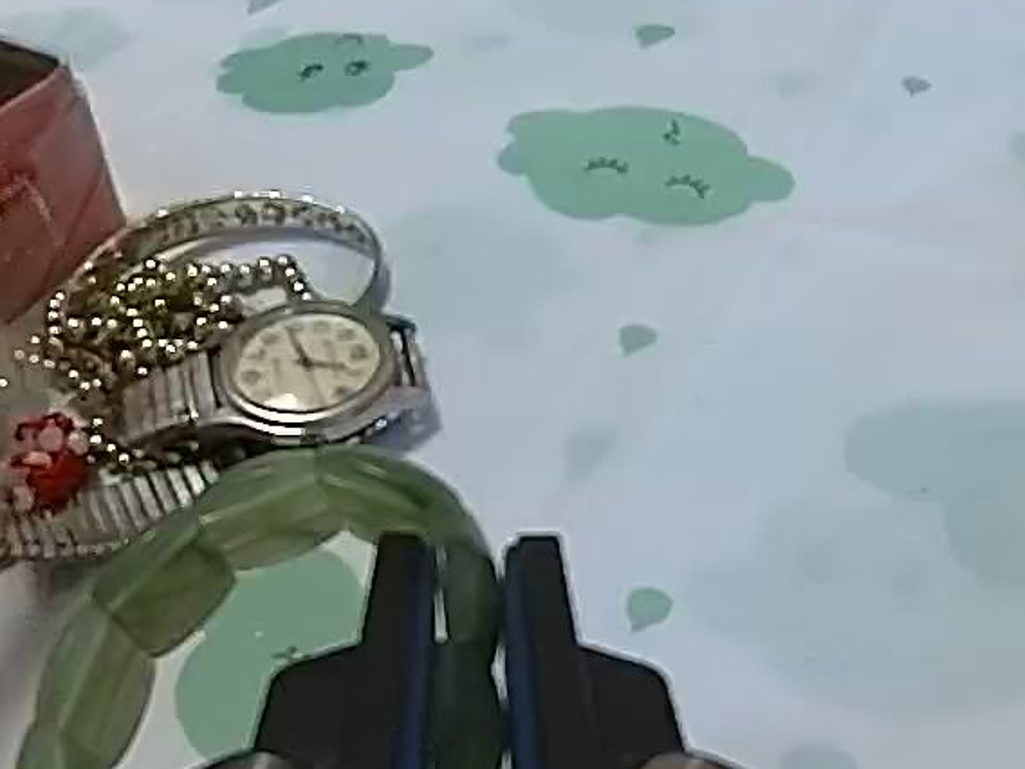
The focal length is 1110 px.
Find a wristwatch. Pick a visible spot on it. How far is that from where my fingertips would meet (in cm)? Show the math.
Where the fingertips would meet: pixel (462, 594), depth ≈ 12.9 cm
Wristwatch: pixel (302, 372), depth ≈ 20.9 cm
Ahead = object depth − fingertip depth = 20.9 − 12.9 = 8.0 cm
Right of the fingertips ≈ -3.0 cm
Down from the fingertips ≈ -2.1 cm
Distance = √(ahead² + right² + down²) = √(8.0² + (-3.0)² + (-2.1)²) = 8.8 cm
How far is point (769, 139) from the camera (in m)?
0.260
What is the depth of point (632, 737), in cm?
8.8
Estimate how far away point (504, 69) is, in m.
0.304
